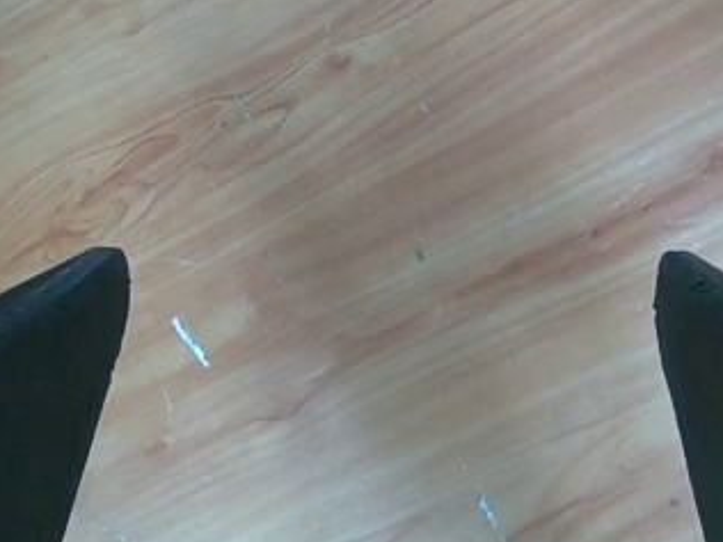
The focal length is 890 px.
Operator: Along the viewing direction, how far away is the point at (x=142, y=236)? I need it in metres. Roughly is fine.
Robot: 0.40
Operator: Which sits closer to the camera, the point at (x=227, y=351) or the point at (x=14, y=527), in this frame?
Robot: point at (x=14, y=527)
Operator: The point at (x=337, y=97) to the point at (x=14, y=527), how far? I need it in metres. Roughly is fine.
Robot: 0.28
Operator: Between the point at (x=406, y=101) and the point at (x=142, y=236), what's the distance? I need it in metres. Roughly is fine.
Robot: 0.13
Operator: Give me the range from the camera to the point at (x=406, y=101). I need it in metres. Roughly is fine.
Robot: 0.37
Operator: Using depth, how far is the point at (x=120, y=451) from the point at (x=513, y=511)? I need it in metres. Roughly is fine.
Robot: 0.17
